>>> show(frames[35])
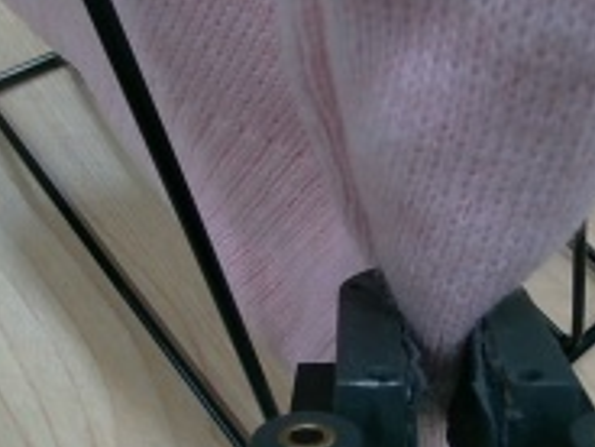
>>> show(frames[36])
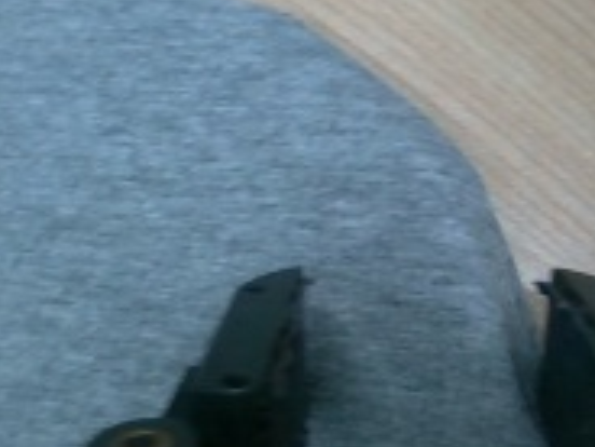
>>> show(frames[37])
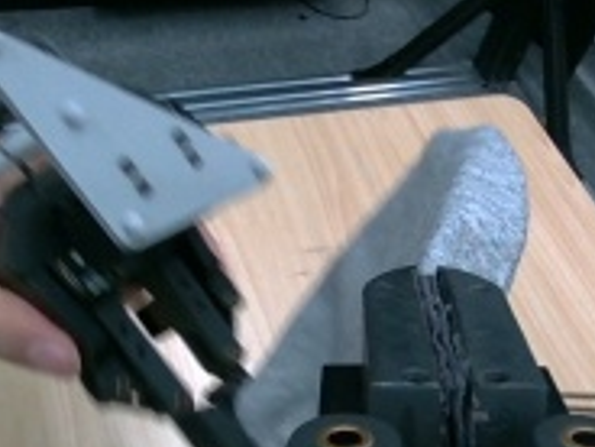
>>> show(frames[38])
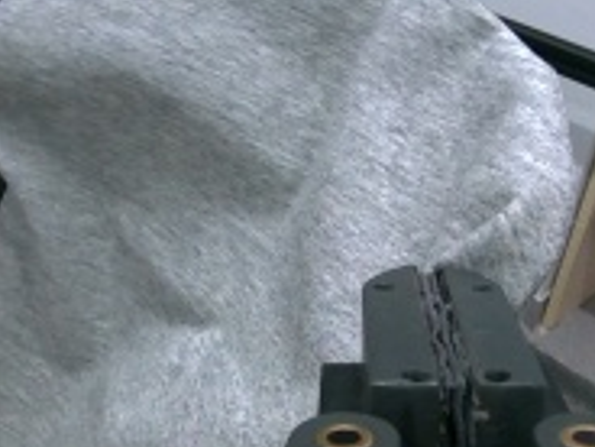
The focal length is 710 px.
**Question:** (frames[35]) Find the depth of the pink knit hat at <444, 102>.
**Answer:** 0.072 m

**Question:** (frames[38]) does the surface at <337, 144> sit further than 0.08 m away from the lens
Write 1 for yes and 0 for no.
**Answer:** 1

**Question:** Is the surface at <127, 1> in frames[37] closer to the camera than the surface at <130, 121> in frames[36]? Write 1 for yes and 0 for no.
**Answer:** 0

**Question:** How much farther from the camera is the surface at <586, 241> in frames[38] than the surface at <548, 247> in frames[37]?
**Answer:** 0.817 m

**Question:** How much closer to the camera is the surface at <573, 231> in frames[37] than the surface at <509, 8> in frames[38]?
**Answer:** 0.718 m

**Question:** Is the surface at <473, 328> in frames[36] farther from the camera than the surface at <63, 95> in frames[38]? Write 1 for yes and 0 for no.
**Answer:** 0

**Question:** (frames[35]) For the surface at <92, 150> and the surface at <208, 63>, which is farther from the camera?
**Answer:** the surface at <92, 150>

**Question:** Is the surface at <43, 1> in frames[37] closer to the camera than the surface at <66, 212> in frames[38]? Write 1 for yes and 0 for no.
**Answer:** 0

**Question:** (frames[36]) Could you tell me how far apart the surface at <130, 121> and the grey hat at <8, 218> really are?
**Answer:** 0.025 m

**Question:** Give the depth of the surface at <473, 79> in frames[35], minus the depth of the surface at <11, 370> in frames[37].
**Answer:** -0.391 m

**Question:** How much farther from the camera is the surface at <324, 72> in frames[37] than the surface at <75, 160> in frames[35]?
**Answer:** 1.313 m

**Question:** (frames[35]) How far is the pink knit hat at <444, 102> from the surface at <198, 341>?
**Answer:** 0.145 m

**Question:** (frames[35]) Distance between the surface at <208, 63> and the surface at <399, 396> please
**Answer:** 0.077 m

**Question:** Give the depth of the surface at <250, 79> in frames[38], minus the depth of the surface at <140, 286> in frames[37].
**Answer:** -0.092 m

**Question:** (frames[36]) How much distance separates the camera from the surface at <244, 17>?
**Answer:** 0.125 m

